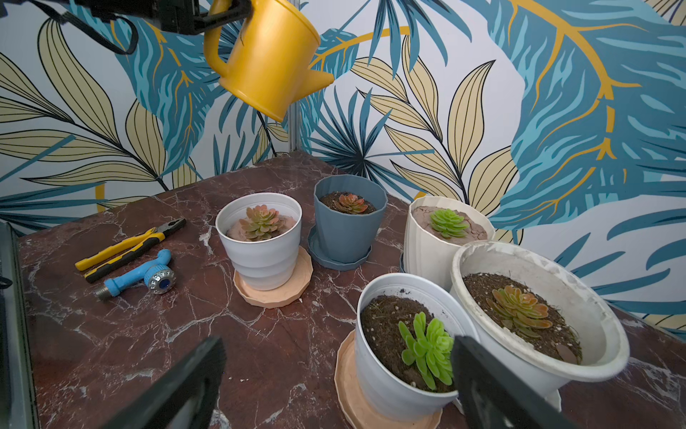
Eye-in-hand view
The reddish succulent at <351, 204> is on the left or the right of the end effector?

right

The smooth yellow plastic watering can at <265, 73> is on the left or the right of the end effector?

left

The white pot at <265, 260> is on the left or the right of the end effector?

left

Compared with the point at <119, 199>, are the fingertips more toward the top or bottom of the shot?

bottom

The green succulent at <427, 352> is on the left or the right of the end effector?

right

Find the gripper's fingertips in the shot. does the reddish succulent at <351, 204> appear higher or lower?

higher

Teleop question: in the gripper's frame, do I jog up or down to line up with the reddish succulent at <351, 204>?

down

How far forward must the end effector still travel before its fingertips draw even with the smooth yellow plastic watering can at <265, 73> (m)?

0.234 meters

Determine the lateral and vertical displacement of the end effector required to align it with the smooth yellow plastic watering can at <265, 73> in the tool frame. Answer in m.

0.080 meters left; 0.095 meters up

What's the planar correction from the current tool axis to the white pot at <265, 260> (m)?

0.105 meters left; 0.125 meters down

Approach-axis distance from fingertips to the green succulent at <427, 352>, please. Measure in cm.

9.5 centimeters

